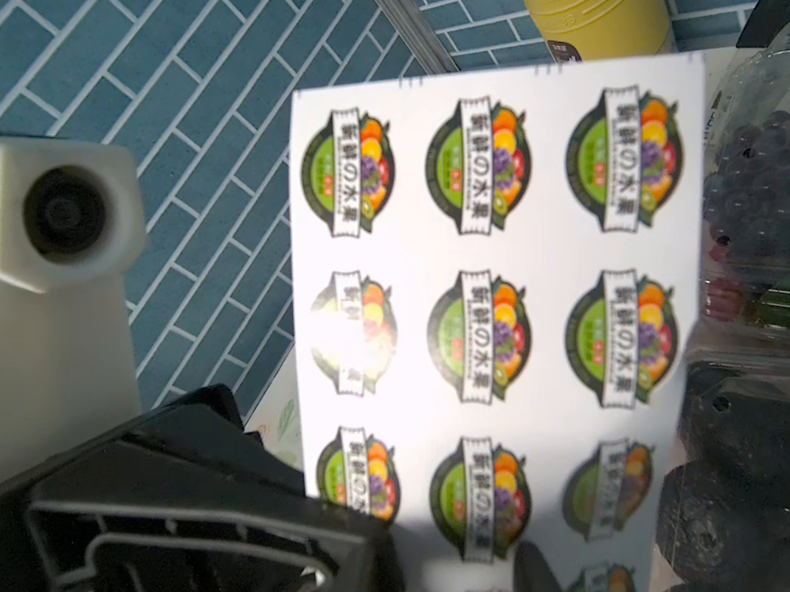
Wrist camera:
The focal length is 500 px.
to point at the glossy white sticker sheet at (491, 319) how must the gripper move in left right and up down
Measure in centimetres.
right 1.0 centimeters / up 4.3 centimeters

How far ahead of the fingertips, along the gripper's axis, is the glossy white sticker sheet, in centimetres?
1.3 centimeters

